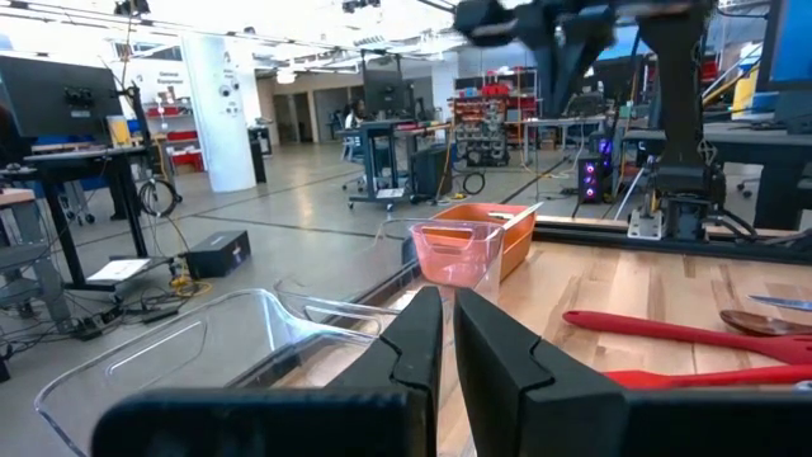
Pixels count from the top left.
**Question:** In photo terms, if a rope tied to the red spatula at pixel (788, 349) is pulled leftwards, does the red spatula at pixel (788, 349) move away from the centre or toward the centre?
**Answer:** Toward the centre

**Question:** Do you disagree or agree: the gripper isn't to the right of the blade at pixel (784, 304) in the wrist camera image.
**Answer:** Agree

